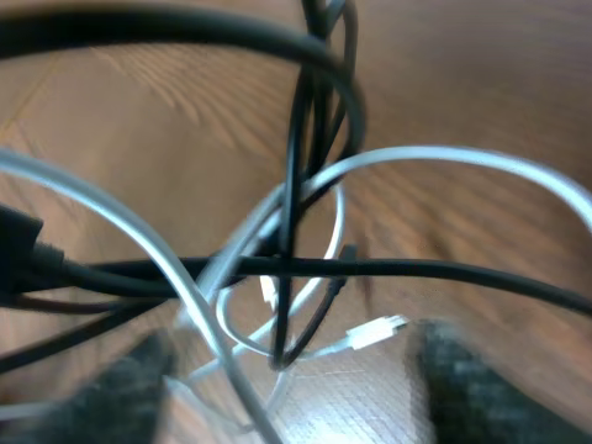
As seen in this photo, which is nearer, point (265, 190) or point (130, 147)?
point (265, 190)

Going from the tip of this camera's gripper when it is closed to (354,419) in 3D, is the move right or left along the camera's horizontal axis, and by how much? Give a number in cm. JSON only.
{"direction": "right", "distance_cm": 3.8}

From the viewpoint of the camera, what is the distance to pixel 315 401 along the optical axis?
9.87 inches

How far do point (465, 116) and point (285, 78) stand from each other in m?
0.180

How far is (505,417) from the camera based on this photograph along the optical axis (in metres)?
0.059

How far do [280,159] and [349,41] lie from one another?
126mm

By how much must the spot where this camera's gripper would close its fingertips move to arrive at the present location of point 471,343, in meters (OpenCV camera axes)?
(0.099, 0.032, 0.126)

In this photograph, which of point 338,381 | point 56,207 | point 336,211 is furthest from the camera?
point 56,207

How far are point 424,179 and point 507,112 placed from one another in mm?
66

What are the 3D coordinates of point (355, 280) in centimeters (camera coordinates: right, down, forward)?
(4.0, 3.9, 26.8)

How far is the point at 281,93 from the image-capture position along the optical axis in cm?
37.9

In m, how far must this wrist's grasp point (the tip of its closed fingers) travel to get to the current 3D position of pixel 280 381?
0.187

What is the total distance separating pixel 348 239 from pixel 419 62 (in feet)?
0.499

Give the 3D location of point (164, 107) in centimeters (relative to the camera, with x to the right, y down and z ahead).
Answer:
(-15.9, -13.8, 47.6)

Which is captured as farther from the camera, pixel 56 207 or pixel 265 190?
pixel 56 207

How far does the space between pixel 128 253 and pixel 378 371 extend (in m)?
0.278

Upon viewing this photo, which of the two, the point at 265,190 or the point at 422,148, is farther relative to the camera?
the point at 265,190

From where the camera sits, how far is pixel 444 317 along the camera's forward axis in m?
0.233

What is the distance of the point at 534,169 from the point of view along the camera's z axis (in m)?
0.235

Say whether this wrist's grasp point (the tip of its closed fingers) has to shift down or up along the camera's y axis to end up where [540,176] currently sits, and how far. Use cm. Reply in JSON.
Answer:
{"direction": "up", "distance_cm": 6.0}

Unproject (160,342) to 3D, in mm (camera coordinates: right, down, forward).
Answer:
(-29, 26, 85)

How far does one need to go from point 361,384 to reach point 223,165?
0.231m

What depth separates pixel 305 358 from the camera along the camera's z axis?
26.5 centimetres

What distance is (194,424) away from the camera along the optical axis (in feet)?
0.941

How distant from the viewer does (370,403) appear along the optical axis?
23.4 cm

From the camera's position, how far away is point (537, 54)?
0.268 meters

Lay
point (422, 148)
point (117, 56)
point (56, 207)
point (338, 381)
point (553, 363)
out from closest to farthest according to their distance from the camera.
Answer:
point (553, 363)
point (338, 381)
point (422, 148)
point (56, 207)
point (117, 56)
